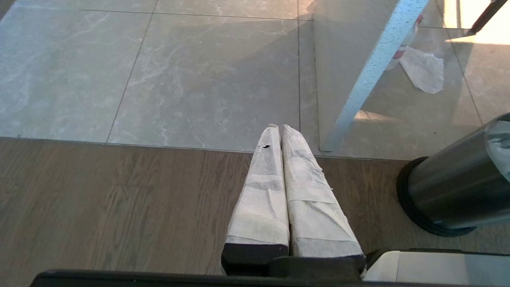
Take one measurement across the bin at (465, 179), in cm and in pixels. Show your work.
True size ≈ 18.5 cm
Edge pixels: (448, 146), (488, 223)
Apparent size = √((488 - 448)² + (223 - 146)²) = 87 px
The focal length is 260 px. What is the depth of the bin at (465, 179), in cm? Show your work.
Depth = focal length × true size / apparent size = 260 × 18.5 / 87 = 55.3 cm
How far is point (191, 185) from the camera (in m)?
0.753
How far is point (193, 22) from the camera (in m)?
1.059
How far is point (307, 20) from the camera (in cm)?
107.1
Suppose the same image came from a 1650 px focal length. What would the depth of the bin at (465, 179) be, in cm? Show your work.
Depth = focal length × true size / apparent size = 1650 × 18.5 / 87 = 350.9 cm
